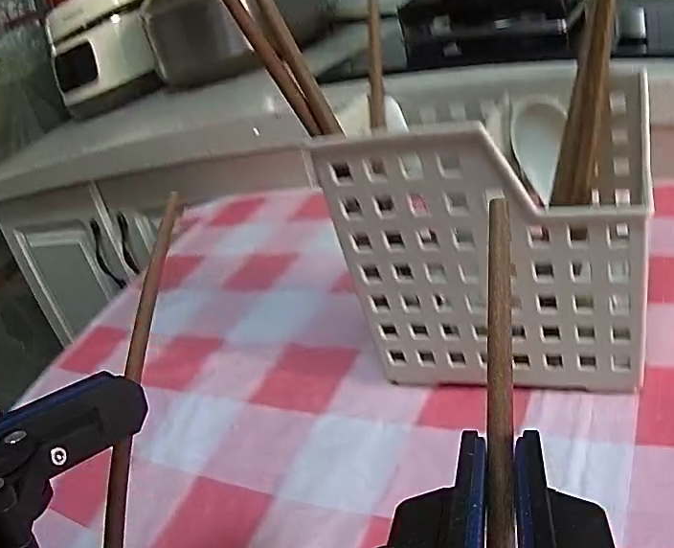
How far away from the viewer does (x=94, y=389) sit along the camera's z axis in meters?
0.172

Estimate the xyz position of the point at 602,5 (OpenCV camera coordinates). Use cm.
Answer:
(11.1, -12.4, 22.7)

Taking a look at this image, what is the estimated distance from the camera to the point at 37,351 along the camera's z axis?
1502 mm

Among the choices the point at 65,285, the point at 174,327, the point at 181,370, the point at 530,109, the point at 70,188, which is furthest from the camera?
the point at 65,285

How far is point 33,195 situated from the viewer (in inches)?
35.71

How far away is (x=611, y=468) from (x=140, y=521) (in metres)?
0.248

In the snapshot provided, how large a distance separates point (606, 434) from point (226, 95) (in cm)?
65.6

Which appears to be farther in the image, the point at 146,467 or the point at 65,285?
the point at 65,285

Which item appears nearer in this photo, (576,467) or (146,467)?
(576,467)

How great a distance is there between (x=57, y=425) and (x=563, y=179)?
22.6cm

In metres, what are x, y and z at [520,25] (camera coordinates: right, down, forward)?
(0.200, -0.296, 0.630)

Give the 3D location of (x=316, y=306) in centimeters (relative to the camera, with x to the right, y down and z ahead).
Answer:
(-1.5, 2.3, 42.8)

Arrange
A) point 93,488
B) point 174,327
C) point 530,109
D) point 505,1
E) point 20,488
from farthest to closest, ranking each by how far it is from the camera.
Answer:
point 505,1, point 174,327, point 93,488, point 530,109, point 20,488

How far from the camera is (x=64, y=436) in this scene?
15.6cm

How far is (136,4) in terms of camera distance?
98.2 cm

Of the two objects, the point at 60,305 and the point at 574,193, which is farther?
the point at 60,305

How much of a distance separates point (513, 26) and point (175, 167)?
0.438 metres

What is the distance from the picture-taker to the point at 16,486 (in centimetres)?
12.4

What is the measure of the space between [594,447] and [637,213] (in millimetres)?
113

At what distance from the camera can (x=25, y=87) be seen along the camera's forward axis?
138.6 cm

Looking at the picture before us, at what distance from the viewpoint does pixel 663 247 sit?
1.196 ft

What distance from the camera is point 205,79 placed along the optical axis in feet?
2.879
